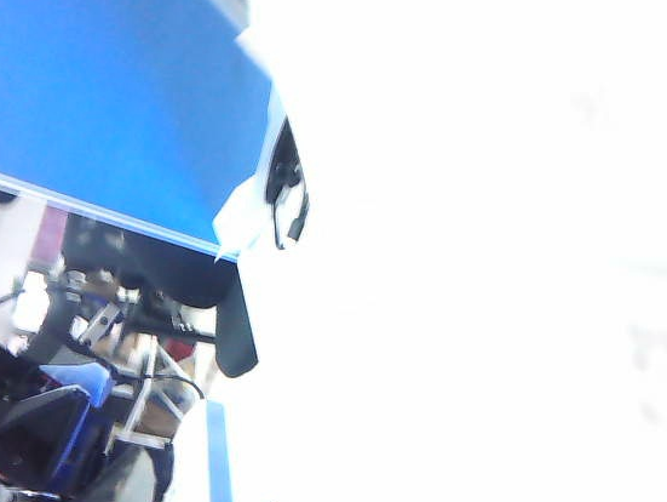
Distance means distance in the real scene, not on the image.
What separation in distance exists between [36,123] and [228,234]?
0.667 ft

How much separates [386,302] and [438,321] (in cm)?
4.8

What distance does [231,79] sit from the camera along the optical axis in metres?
0.547

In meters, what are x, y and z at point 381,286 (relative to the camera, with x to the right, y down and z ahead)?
(0.025, 0.019, 0.288)

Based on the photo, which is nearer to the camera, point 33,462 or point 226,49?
point 33,462

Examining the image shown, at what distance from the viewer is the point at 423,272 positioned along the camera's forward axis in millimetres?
258

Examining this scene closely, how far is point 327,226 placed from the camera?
387 mm

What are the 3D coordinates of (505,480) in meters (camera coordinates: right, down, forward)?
(0.055, 0.073, 0.177)

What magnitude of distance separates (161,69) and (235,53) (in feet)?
0.236

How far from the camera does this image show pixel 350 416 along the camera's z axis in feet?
0.902

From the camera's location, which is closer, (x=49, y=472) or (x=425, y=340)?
(x=425, y=340)

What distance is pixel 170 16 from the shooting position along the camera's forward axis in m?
0.512

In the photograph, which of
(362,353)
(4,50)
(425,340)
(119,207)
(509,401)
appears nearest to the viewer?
(509,401)

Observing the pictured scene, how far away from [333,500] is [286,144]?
0.314 meters

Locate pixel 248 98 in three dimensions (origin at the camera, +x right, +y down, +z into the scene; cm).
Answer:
(-8.6, -15.4, 55.8)

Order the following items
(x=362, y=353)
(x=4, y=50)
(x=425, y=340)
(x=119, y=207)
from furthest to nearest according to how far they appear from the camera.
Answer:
(x=119, y=207)
(x=4, y=50)
(x=362, y=353)
(x=425, y=340)

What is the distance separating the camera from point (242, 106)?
0.559 m

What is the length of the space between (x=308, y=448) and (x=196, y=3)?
41.3 cm

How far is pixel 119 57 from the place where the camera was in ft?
1.687

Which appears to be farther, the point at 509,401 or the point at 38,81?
the point at 38,81

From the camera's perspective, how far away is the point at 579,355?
0.167 meters

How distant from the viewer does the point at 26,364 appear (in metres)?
0.352

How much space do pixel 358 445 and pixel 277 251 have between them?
0.240 metres
